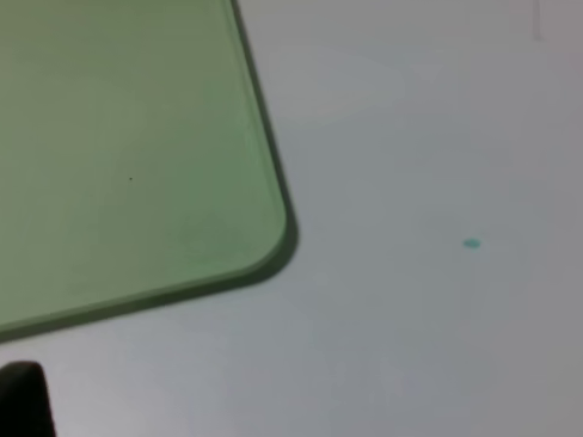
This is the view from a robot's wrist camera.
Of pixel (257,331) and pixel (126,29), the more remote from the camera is pixel (126,29).
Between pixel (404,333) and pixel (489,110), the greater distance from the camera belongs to pixel (489,110).
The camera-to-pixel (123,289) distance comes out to 41 centimetres.
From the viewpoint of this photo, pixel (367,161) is 44 centimetres away.
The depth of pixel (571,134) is 44 centimetres.
